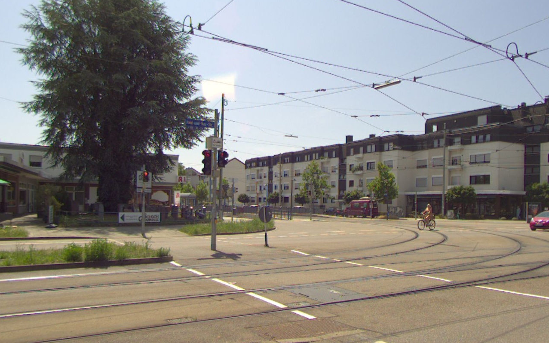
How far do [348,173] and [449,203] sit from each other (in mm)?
18413

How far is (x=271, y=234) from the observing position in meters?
21.0

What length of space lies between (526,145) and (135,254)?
63.7 metres

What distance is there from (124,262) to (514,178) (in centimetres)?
6237

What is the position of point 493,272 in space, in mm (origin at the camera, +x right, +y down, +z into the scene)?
(5141, 2301, 10102)

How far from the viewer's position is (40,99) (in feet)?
95.7

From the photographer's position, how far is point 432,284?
26.9 feet

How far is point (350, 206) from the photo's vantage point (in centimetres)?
6325

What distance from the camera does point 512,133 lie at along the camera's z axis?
60361 millimetres

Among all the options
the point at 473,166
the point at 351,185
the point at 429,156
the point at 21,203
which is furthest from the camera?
the point at 351,185

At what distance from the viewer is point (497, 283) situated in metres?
8.67

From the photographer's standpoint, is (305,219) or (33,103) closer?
(33,103)

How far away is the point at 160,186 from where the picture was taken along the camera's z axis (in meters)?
52.2

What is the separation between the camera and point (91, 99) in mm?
32388

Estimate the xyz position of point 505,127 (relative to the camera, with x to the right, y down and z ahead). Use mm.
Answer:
(31360, -5593, 59563)

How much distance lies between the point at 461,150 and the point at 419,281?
58.9 metres

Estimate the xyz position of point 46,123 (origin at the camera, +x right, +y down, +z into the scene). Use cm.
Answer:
(-1860, -374, 3398)

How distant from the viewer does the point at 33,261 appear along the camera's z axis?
361 inches

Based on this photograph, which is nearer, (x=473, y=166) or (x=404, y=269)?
(x=404, y=269)

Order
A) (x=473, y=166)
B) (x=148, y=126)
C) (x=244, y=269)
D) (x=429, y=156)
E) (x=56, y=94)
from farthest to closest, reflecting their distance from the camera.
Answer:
(x=429, y=156)
(x=473, y=166)
(x=148, y=126)
(x=56, y=94)
(x=244, y=269)

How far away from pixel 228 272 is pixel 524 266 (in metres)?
8.14

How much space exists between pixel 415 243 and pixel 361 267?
7.68m

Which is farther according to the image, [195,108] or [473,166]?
[473,166]
